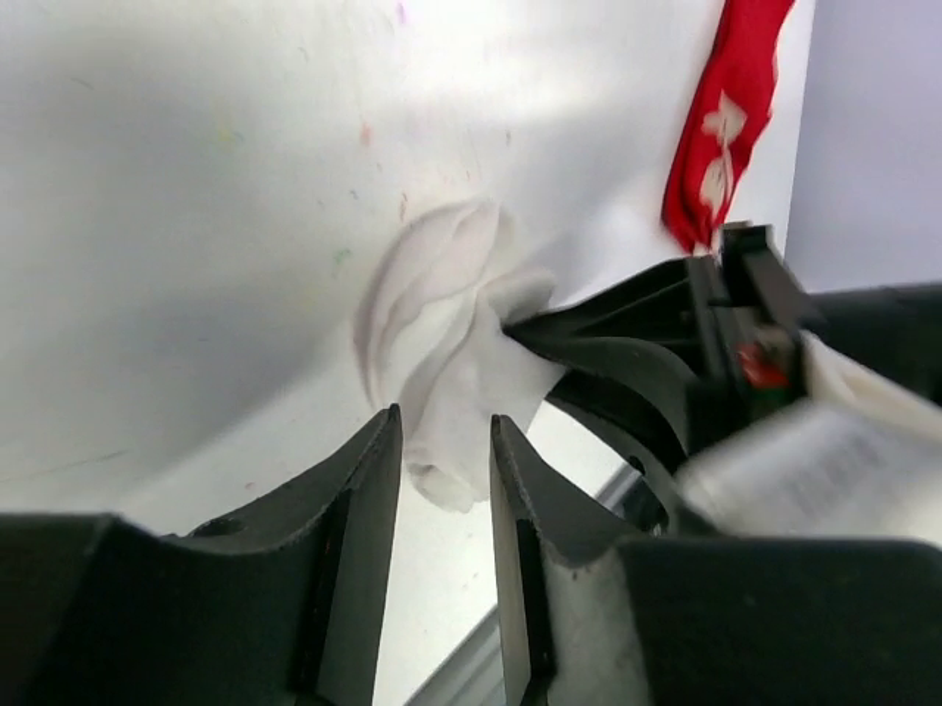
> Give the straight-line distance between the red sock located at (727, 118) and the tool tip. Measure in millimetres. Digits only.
334
